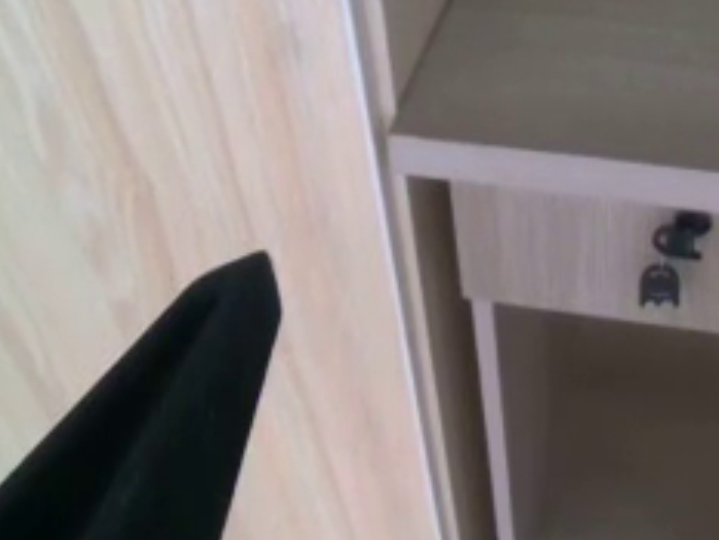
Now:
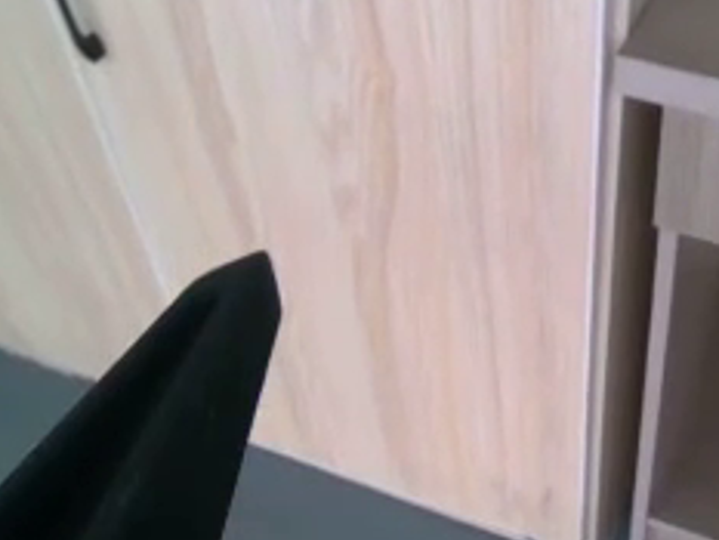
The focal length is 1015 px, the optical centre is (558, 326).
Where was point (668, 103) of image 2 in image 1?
[453, 177]
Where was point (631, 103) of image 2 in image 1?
[414, 181]
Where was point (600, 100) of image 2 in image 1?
[379, 181]
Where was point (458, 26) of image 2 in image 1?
[208, 122]
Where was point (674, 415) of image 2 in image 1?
[528, 467]
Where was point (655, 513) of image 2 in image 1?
out of view
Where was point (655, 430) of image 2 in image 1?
[509, 491]
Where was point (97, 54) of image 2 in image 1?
out of view
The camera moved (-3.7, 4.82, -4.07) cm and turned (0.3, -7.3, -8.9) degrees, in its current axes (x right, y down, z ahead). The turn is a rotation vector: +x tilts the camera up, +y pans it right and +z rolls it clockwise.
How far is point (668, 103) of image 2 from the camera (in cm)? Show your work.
Same point in image 1: (453, 177)
Lens distortion: small
Without the rotation = (453, 177) rotated by (-0.3, 7.3, 8.9) degrees = (606, 179)
Parallax in y = 179 - 103 = 76 px
Pixels from centre = 179 - 326 = -147 px
Depth = (focal length * move down - pixels from centre * move ahead) / parallax = (1015 * 4.82 - (-147) * (-4.07)) / 76 = (4892.3 - 598.29) / 76 = 4294.01 / 76 = 56.5 cm
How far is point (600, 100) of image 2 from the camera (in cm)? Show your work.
Same point in image 1: (379, 181)
Lens distortion: small
Without the rotation = (379, 181) rotated by (-0.3, 7.3, 8.9) degrees = (533, 173)
Parallax in y = 173 - 100 = 73 px
Pixels from centre = 173 - 326 = -153 px
Depth = (focal length * move down - pixels from centre * move ahead) / parallax = (1015 * 4.82 - (-153) * (-4.07)) / 73 = (4892.3 - 622.71) / 73 = 4269.59 / 73 = 58.5 cm
